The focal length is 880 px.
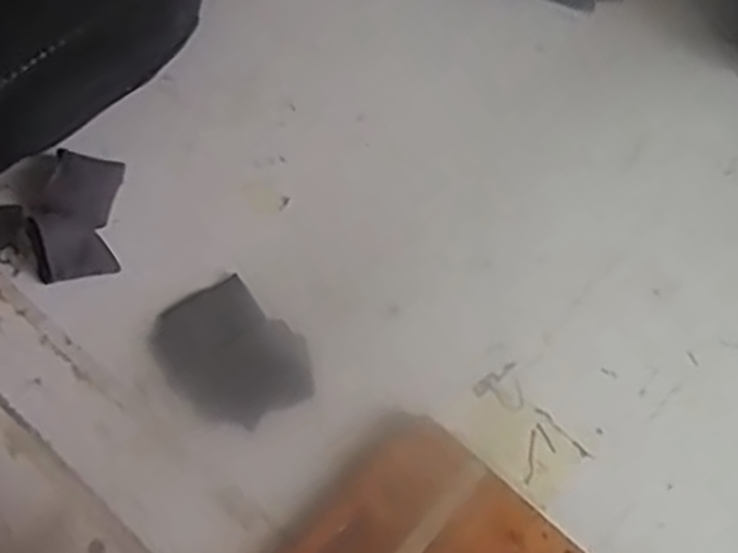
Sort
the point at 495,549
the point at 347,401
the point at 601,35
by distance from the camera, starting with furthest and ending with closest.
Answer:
the point at 601,35
the point at 347,401
the point at 495,549

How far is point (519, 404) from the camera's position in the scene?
0.441 meters

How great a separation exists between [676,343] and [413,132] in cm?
19.0

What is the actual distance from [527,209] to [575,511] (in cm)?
17.1

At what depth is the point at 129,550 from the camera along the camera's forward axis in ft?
1.333

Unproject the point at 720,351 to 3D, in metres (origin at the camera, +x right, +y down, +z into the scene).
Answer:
(0.182, 0.039, 0.455)

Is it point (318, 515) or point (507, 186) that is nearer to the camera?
point (318, 515)

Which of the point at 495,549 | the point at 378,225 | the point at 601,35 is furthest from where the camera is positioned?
the point at 601,35

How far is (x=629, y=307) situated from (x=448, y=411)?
11.6 centimetres

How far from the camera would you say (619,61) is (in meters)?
0.547

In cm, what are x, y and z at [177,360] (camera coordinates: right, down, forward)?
(-9.9, 4.3, 45.3)

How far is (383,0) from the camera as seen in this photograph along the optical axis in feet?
1.836

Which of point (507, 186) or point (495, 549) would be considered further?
point (507, 186)

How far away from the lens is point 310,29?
545mm

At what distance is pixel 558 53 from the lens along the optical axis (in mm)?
550

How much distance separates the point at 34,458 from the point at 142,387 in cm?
6.1

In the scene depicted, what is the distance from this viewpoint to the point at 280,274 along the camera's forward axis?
473 mm

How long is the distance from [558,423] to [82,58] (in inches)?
12.41

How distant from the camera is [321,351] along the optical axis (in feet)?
1.476

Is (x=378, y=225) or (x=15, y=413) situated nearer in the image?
(x=15, y=413)

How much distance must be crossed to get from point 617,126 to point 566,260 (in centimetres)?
10.4

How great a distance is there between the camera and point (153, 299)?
46.5 centimetres

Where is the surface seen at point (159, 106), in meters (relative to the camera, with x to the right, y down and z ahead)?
(-0.123, -0.100, 0.514)
